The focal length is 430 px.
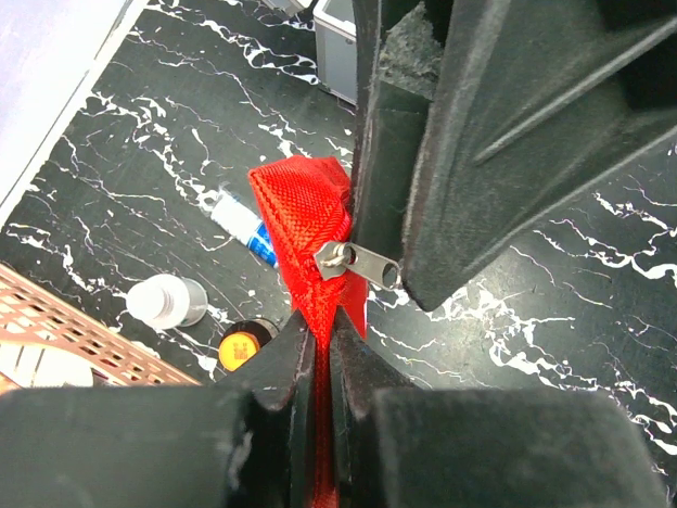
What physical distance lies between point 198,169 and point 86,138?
0.12 metres

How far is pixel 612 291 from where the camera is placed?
424 mm

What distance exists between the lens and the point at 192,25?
0.45 meters

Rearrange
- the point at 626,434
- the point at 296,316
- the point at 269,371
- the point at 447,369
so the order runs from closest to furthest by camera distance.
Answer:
the point at 626,434
the point at 269,371
the point at 296,316
the point at 447,369

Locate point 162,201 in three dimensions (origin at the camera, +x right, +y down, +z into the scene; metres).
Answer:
(-0.178, -0.053, 0.426)

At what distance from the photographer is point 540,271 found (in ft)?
1.39

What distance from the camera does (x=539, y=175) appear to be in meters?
0.10

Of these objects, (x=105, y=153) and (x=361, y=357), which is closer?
(x=361, y=357)

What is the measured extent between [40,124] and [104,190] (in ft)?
0.32

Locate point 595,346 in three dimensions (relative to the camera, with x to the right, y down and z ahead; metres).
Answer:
(0.251, 0.091, 0.418)

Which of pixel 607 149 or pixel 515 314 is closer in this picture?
pixel 607 149

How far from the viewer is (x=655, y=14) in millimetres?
89

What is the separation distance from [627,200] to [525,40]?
16.93 inches

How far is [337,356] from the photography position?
0.310 ft

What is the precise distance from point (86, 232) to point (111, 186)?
0.05 metres

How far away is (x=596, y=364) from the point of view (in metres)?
0.42

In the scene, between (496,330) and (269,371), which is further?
(496,330)

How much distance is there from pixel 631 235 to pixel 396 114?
425 millimetres

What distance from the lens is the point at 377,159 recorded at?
114mm

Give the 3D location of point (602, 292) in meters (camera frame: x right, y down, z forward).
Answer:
(0.262, 0.038, 0.424)

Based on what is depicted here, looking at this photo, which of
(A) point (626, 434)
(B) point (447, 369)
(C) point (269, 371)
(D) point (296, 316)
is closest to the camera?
(A) point (626, 434)

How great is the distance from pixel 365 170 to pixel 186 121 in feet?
1.24

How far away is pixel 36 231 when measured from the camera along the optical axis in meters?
0.42
